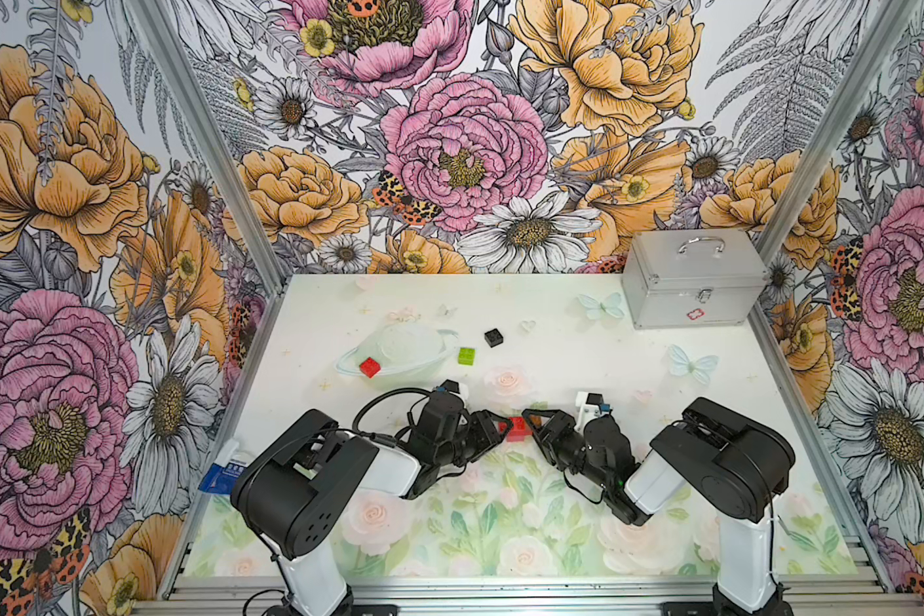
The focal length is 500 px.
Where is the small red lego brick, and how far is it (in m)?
(369, 366), 1.066 m
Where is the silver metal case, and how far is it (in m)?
(693, 278), 1.053 m
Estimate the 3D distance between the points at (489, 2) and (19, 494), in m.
0.95
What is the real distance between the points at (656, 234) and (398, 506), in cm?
82.1
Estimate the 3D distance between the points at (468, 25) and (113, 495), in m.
0.92
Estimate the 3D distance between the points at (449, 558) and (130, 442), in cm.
53.5
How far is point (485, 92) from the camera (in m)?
0.92
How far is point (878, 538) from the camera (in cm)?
87.5
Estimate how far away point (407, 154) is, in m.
1.01
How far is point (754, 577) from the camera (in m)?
0.60
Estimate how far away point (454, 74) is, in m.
0.90
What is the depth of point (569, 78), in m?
0.90
